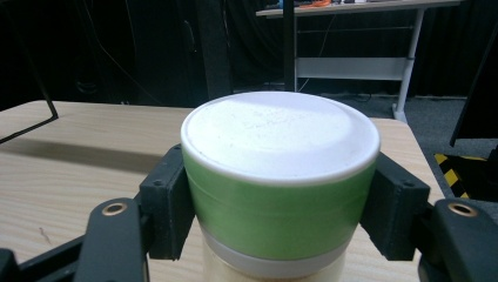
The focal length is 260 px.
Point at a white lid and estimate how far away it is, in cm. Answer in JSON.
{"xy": [280, 176], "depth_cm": 5.8}
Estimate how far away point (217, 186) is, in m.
0.063
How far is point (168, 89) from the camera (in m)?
1.847
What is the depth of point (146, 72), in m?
1.787
